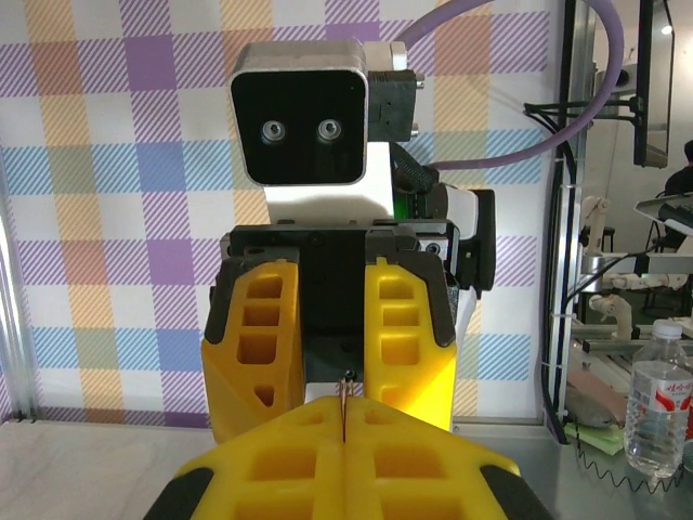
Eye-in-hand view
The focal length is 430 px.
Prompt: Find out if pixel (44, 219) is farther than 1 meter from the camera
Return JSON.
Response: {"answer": false}

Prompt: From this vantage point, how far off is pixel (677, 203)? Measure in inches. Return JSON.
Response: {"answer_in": 20.7}

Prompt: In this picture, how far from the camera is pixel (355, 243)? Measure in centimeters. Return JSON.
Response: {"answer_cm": 15.9}

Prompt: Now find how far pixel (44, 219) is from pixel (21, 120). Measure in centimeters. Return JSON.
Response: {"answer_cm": 18.2}

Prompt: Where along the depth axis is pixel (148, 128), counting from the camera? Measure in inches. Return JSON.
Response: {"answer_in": 29.5}

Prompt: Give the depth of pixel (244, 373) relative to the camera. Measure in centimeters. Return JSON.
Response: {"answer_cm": 10.9}

